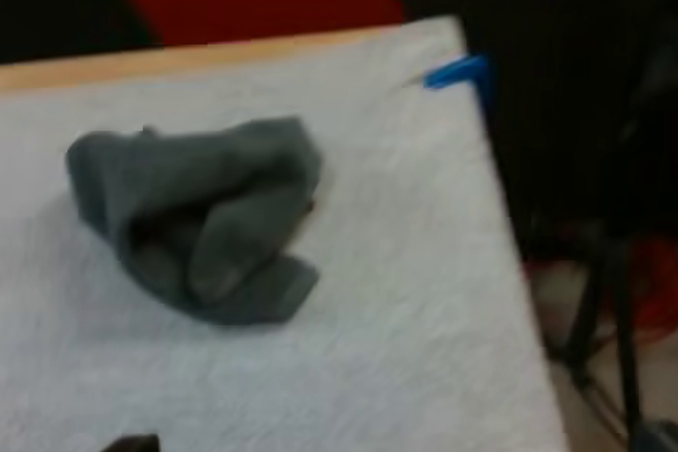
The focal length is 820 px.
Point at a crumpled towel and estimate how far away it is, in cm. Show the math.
Position in the image: (196, 216)
Endpoints: (97, 232), (303, 218)
Size in pixels = √((303 − 97)² + (232 − 218)²) = 206 px
True size ≈ 14.2 cm
Distance = focal length × true size / size in pixels = 820 × 14.2 / 206 = 56.5 cm
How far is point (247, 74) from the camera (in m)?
0.67
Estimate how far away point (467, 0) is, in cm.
98.2
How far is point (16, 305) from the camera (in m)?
0.55
